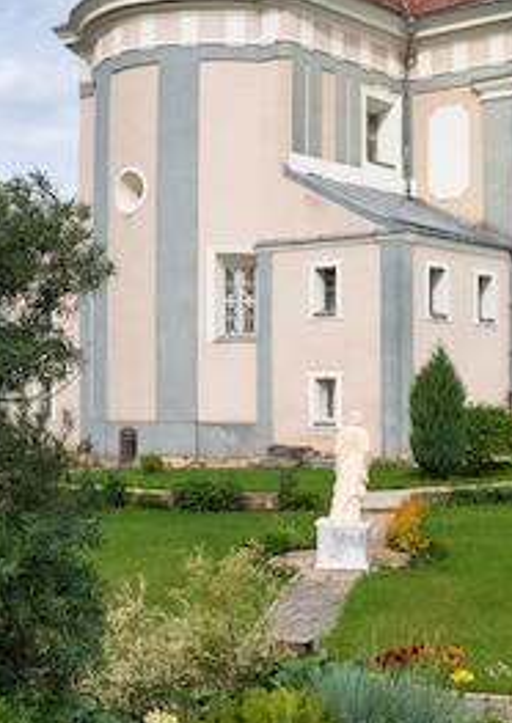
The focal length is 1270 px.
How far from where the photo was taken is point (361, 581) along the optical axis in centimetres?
1295

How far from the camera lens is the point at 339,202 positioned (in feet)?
82.9

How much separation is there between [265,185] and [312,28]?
12.0ft

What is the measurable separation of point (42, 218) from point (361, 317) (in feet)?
61.4

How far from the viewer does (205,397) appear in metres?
26.1

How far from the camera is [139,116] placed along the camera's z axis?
88.5ft

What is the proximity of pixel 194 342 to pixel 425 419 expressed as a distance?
560 centimetres

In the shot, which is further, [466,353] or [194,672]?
[466,353]

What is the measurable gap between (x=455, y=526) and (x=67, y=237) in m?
11.0

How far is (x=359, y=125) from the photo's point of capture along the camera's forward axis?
27891 millimetres

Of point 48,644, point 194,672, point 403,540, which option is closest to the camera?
point 48,644

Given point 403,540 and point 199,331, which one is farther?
point 199,331

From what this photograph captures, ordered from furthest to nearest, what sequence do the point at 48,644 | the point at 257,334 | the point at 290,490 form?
the point at 257,334
the point at 290,490
the point at 48,644

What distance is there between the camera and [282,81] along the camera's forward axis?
26.1 m

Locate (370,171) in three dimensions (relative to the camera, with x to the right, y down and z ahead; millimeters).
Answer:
(2588, -4316, 28452)

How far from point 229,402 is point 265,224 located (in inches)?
147

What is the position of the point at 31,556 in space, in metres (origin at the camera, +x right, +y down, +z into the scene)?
(-0.96, 0.84, 5.64)

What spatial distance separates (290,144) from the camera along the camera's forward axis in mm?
26077

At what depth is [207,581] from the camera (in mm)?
8636

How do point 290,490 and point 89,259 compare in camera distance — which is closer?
point 89,259

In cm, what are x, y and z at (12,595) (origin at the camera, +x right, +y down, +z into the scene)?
(-103, 99, 559)

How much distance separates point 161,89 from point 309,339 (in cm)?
625

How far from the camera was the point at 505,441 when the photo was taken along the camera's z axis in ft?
79.5
